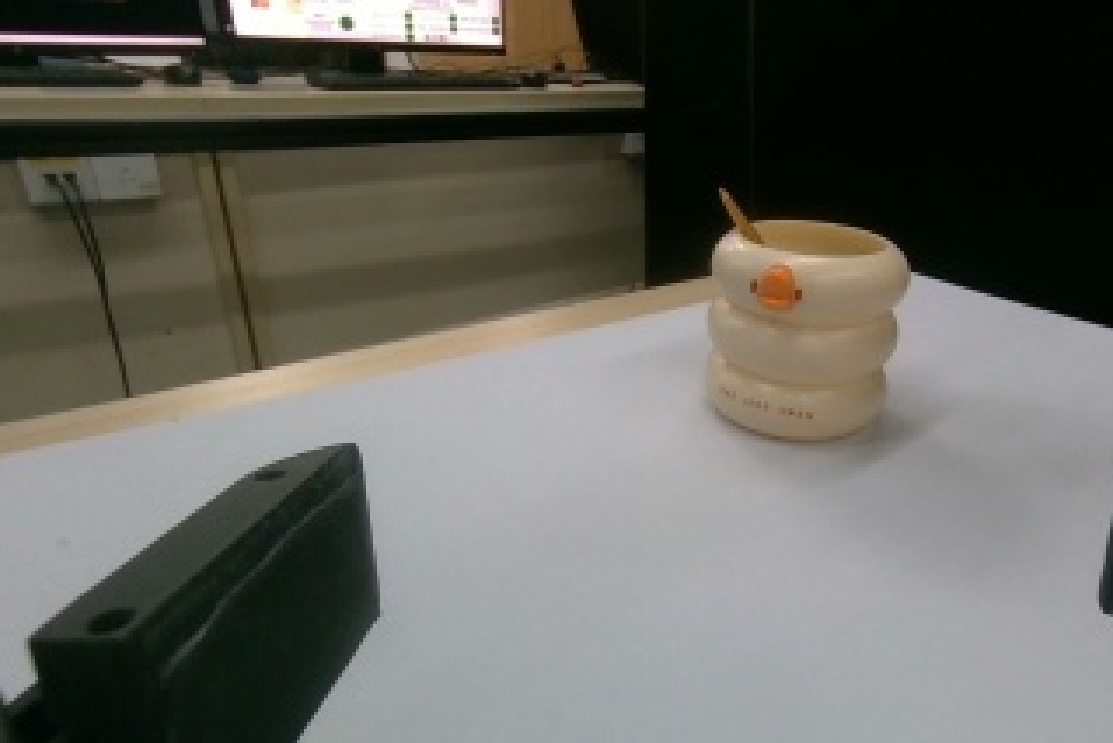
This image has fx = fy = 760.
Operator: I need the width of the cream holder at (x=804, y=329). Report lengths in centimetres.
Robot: 9.5
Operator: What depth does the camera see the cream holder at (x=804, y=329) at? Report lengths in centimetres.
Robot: 37.0
